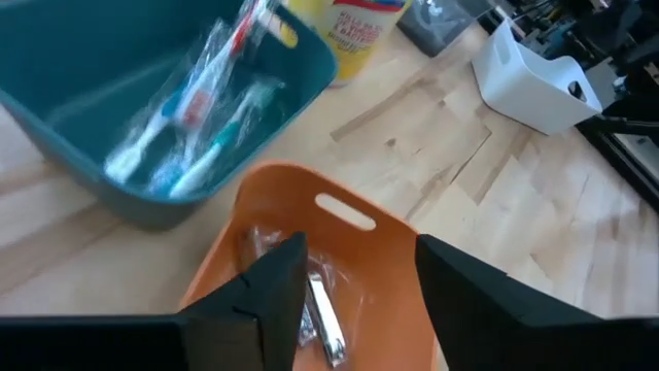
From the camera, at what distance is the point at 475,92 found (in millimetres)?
480

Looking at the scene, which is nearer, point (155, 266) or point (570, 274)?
point (155, 266)

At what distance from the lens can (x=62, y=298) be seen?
7.95 inches

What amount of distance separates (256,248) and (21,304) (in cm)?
13.9

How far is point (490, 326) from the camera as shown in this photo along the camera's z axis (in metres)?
0.065

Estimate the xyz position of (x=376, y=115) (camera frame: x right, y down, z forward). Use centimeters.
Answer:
(4.9, -8.0, 36.8)

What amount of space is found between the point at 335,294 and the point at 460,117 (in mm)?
294

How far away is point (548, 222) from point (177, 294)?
0.425 meters

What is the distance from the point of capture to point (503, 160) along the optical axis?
16.91 inches

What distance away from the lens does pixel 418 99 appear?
0.410 meters

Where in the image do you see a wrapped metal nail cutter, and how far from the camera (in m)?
[324,315], 0.241 m

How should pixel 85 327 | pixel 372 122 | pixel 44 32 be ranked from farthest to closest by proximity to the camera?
pixel 372 122 > pixel 44 32 > pixel 85 327

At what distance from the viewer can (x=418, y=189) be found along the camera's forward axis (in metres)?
0.349

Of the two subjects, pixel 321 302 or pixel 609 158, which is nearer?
pixel 321 302

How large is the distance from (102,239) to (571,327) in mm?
254

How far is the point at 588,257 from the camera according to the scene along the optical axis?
42.2 centimetres

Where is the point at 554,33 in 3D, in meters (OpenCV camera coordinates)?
(0.392, -0.274, 0.582)

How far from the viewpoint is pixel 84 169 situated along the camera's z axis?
16.9 centimetres
